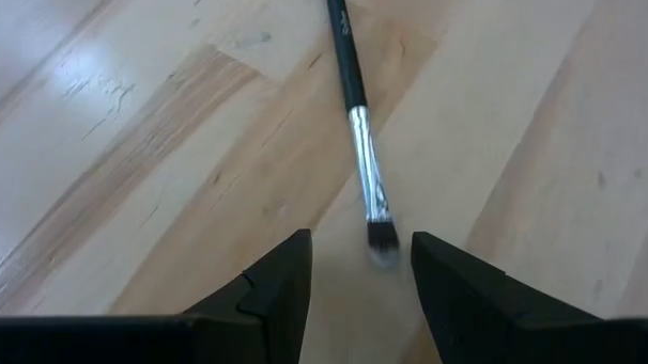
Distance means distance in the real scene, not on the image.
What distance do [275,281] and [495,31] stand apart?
0.13m

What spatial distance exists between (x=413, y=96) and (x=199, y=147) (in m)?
0.08

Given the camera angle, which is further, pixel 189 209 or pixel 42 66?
pixel 42 66

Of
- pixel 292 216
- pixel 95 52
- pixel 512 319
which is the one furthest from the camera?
pixel 95 52

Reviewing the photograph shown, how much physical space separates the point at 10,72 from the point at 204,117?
9.5cm

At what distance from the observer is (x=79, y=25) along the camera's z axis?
0.16 m

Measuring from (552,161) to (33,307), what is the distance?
186 millimetres

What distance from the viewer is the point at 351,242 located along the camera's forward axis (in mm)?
116

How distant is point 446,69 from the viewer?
13.4 cm

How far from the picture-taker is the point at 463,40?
137 mm

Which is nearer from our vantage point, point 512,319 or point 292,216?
point 512,319

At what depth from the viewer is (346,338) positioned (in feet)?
0.35

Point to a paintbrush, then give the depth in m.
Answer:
(355, 117), 0.128 m

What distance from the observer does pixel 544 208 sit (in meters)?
0.11

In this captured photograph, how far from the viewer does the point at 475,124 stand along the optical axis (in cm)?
12.5

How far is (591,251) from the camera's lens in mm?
107

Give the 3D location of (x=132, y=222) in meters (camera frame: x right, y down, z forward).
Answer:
(-0.069, 0.015, 0.126)

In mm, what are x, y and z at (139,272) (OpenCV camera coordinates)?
(-64, 31, 120)
